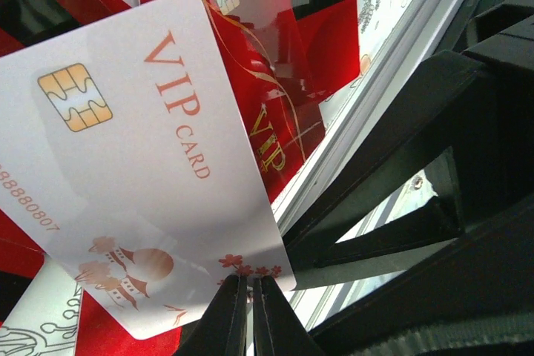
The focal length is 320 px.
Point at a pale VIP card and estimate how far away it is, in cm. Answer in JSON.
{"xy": [87, 127], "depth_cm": 6.2}
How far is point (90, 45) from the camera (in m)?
0.06
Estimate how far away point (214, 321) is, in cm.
6.5
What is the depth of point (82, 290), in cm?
8.5
